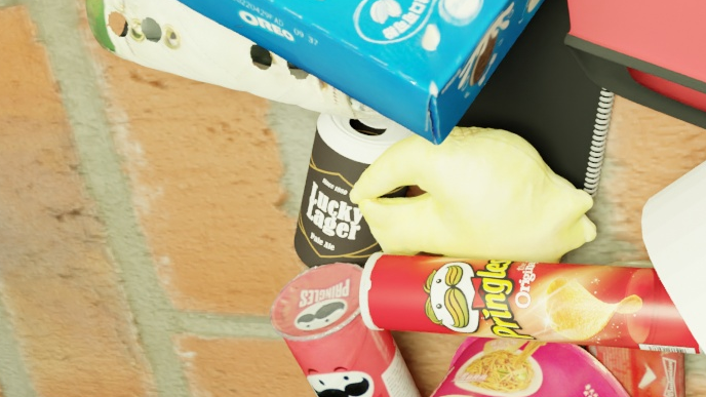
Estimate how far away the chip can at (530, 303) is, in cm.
58.9
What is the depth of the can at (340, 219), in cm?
66.8
